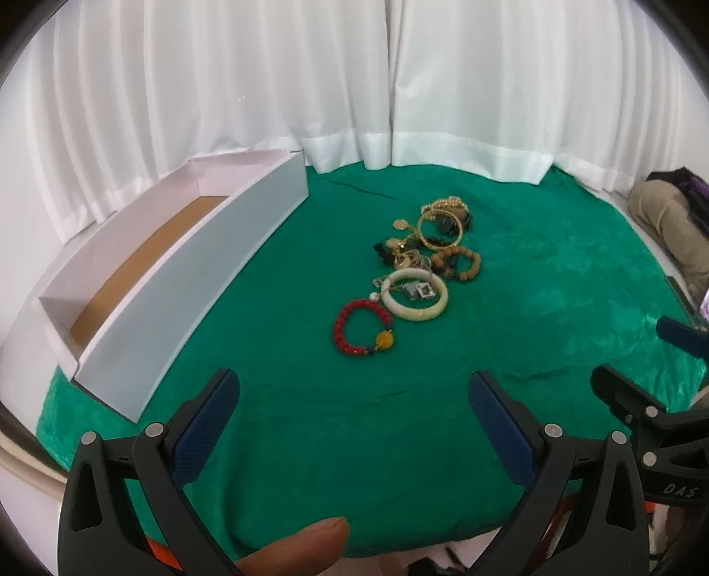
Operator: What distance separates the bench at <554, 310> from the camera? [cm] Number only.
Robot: 28.1
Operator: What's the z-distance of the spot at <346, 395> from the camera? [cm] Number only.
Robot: 22.9
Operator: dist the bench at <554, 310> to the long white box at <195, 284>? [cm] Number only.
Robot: 44.4
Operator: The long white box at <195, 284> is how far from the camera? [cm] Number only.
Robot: 28.2
